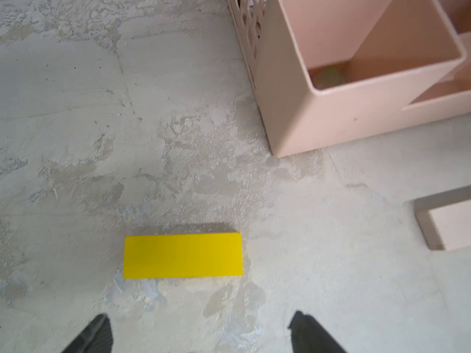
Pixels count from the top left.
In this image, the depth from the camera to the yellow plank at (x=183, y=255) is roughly 188 mm.
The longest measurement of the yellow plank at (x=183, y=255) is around 91 mm.
